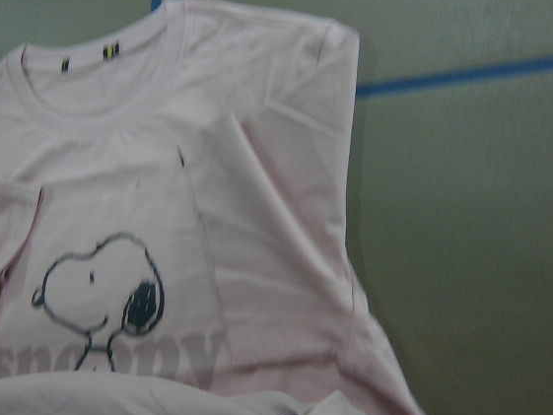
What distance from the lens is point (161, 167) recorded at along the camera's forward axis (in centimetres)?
36.2

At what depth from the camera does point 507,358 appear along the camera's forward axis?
272 mm

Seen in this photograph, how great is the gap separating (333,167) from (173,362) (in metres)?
0.178

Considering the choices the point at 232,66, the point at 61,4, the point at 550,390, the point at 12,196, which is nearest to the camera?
the point at 550,390

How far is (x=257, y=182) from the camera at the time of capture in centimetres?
33.4

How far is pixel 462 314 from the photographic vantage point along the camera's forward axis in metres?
0.283

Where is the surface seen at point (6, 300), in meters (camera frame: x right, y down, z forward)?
(-0.225, 0.077, 0.374)

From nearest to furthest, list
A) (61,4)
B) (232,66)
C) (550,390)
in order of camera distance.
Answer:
(550,390) → (232,66) → (61,4)

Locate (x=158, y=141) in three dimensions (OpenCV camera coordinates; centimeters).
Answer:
(-9.6, -5.4, 36.8)

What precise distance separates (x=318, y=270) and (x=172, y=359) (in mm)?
121

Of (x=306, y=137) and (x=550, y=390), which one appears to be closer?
(x=550, y=390)

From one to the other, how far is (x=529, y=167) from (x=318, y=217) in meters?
0.137

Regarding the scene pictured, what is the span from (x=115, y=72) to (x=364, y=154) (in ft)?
0.755

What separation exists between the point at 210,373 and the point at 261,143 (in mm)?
168

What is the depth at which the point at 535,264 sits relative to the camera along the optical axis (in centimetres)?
27.9

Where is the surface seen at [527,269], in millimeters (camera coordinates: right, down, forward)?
(151, 37, 279)

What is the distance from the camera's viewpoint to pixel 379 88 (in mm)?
328

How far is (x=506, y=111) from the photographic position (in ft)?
0.988

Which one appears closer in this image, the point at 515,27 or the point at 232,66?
the point at 515,27

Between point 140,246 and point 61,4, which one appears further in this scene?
point 61,4

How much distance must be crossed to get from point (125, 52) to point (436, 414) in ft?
1.199

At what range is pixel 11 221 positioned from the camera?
1.277ft

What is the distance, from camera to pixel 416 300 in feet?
0.958
